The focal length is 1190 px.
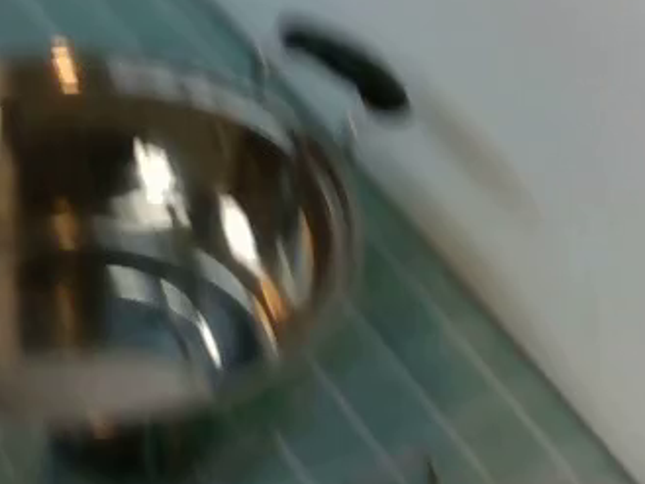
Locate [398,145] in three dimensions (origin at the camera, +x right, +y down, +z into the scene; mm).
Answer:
(44, -55, 680)

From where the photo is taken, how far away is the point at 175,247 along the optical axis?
24.35 inches

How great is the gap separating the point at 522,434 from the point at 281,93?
10.86 inches

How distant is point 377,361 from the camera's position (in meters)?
0.613

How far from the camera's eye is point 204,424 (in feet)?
1.497

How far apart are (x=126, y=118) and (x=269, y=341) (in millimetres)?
131

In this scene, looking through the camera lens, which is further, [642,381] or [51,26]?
[51,26]

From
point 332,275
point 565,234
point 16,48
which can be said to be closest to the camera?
point 332,275

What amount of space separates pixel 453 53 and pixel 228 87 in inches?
4.66

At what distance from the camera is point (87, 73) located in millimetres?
582

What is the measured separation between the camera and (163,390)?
575mm

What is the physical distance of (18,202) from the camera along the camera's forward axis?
0.605 m

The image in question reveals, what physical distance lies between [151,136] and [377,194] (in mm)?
152

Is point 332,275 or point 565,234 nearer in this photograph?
point 332,275

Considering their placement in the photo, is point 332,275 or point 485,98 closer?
point 332,275

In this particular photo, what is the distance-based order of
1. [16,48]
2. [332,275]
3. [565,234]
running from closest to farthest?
[332,275] → [565,234] → [16,48]

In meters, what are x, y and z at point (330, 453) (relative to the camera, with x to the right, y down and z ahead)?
(0.004, 0.102, 0.571)

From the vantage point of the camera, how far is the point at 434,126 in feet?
2.114

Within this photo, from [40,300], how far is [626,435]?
0.299 metres

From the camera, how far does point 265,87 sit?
75.2cm

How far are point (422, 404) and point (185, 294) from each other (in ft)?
0.438

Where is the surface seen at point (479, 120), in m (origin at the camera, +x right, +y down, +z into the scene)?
(0.080, -0.062, 0.609)

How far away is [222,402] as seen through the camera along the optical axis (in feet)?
1.463
